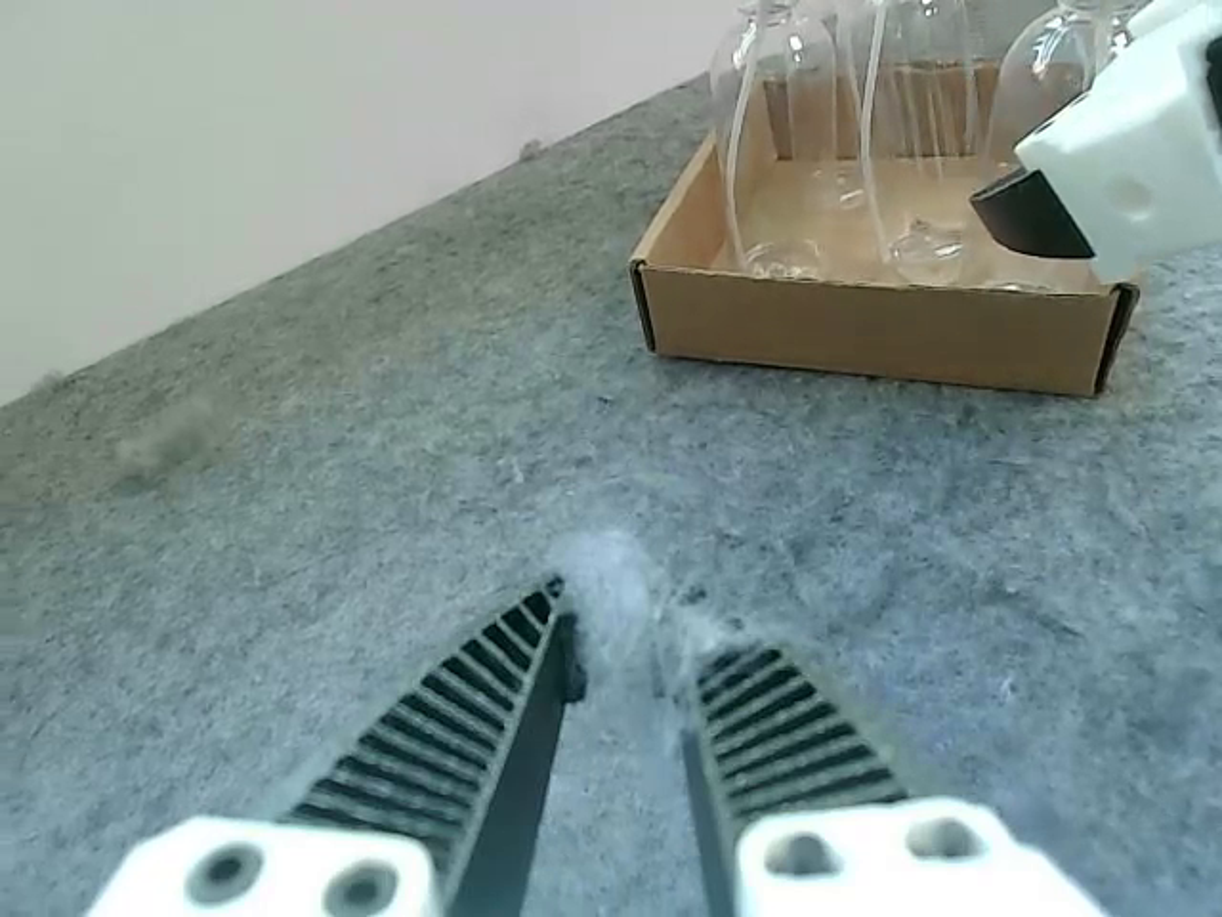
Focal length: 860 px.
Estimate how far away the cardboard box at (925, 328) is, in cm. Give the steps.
Actual span ≈ 15.5 cm
Endpoints: (646, 234), (1102, 388)
Span in pixels = √((1102 − 646)² + (388 − 234)²) = 481 px
Depth = focal length × actual span / span in pixels = 860 × 15.5 / 481 = 27.7 cm
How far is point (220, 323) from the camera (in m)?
0.423
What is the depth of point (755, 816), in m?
0.088
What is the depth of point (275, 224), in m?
0.436
